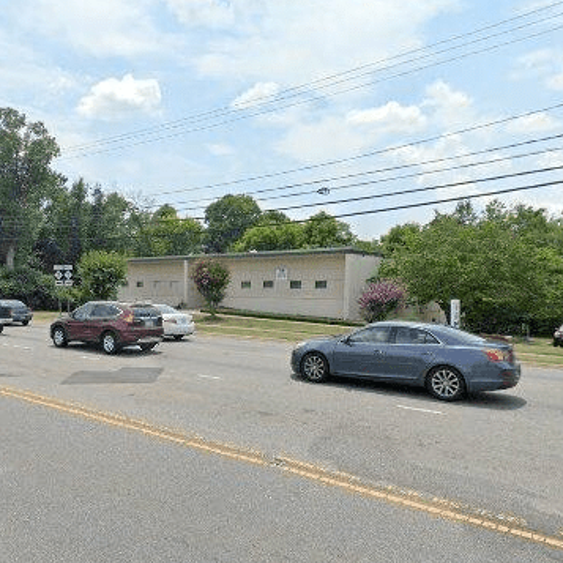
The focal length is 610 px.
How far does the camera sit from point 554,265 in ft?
145

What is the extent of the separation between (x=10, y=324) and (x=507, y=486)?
26.5m

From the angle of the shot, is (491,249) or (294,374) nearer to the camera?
(294,374)

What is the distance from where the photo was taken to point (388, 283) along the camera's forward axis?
39.6 meters

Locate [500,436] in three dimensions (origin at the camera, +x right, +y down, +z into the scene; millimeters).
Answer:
(2889, 2070, 8594)

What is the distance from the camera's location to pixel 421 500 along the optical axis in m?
5.68

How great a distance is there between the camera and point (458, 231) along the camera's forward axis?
39.6m

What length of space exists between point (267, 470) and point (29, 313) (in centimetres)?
2830

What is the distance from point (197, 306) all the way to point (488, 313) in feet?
68.3

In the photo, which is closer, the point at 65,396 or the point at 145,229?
the point at 65,396

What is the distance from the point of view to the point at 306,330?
31877mm

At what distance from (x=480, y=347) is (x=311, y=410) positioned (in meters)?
3.59

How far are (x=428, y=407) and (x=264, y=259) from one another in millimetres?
34263

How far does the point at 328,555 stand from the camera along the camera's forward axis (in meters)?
4.42

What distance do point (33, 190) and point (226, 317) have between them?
24186 mm

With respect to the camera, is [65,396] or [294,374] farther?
[294,374]

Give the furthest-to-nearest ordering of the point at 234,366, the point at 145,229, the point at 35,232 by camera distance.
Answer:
the point at 145,229 → the point at 35,232 → the point at 234,366

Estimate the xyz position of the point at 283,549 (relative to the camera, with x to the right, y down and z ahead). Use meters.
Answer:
(0.00, 1.95, 4.48)

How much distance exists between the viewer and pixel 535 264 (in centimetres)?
3975

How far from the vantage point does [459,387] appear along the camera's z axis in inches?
449

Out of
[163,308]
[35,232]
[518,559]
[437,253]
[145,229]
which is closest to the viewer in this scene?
[518,559]

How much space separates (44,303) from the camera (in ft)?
160

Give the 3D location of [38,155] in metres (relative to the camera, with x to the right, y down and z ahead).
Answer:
(-21.38, -11.10, 51.70)
